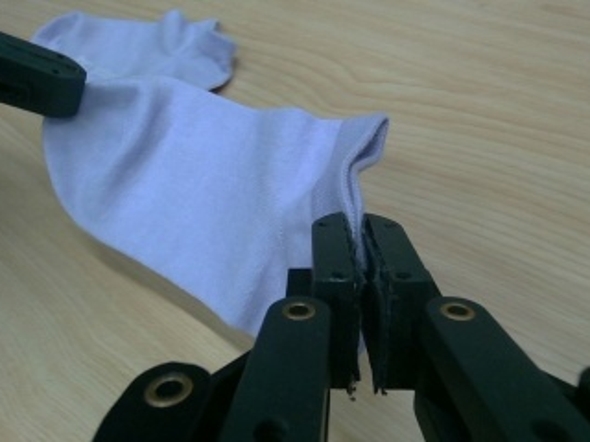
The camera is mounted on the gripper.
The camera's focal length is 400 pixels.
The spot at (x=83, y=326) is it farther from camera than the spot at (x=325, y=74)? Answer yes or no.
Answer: no
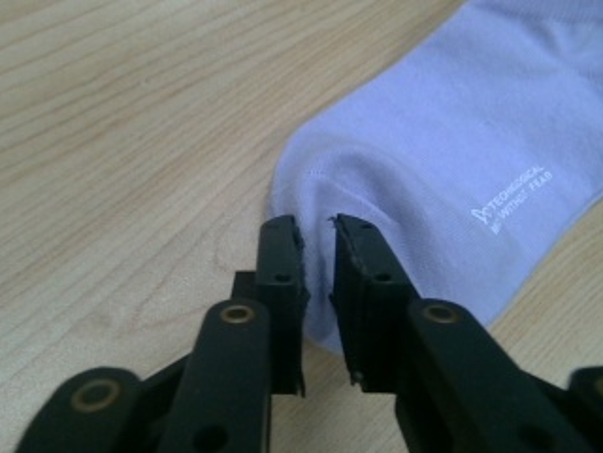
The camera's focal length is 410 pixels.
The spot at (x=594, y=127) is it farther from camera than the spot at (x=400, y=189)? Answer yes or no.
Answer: yes
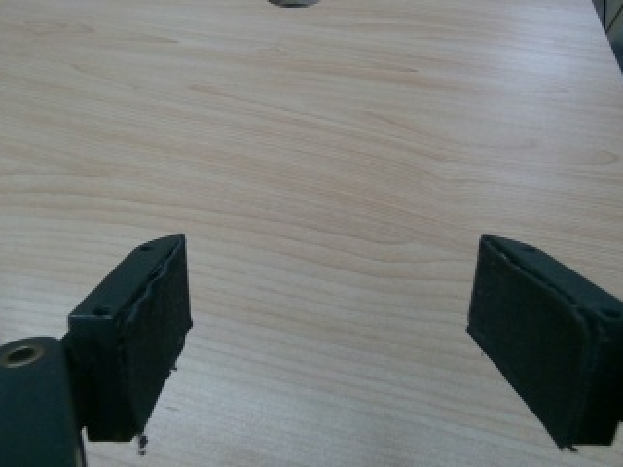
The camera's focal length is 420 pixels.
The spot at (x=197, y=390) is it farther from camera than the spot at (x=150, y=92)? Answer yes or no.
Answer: no
